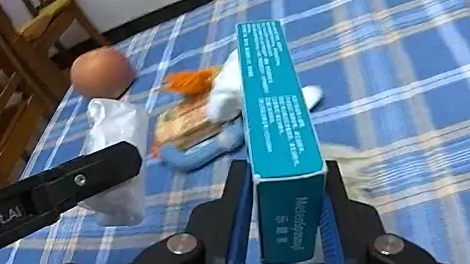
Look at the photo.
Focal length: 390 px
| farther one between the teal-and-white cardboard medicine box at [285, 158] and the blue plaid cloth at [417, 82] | the blue plaid cloth |
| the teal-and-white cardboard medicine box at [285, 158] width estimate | 0.8 in |
